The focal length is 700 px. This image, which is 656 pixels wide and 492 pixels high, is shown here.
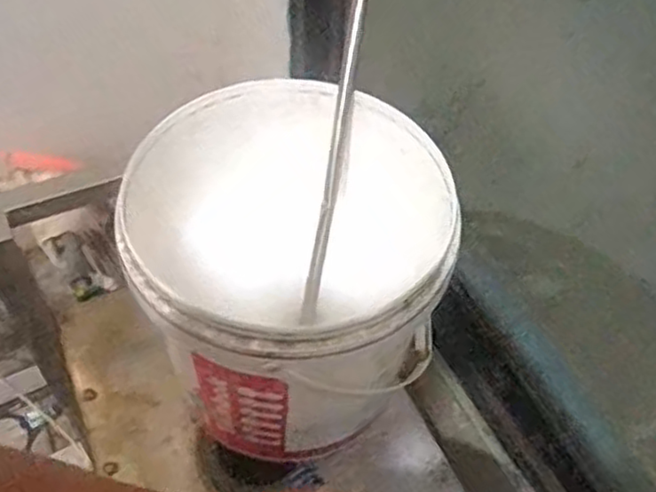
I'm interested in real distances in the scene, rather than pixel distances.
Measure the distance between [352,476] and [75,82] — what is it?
2.410 ft

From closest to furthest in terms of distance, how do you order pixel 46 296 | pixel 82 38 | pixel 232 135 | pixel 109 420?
pixel 232 135
pixel 109 420
pixel 82 38
pixel 46 296

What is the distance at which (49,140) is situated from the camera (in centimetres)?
110.0

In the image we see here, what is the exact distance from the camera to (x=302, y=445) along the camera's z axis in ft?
2.439

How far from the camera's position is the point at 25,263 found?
4.049 ft

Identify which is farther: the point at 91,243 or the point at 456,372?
the point at 91,243

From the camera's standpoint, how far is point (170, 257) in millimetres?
724

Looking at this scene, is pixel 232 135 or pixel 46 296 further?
pixel 46 296

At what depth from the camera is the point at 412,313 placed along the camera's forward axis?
579 mm

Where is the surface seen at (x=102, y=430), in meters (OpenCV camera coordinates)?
(-0.257, 0.210, 0.789)

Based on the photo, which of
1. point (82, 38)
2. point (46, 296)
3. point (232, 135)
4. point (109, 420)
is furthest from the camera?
point (46, 296)

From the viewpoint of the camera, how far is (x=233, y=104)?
705mm

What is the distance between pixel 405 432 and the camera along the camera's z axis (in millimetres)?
781

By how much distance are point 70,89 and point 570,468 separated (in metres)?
0.883

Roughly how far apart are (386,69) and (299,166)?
13.6 centimetres

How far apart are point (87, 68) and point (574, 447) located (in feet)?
2.843

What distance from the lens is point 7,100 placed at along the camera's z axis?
1.055 meters

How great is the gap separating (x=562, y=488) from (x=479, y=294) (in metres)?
0.219

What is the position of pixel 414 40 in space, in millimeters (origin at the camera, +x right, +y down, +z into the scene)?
(85, -202, 696)

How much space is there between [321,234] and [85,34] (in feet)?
1.930

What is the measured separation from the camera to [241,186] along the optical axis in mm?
739

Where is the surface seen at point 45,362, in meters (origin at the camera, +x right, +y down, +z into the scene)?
(-0.586, 0.243, 1.433)
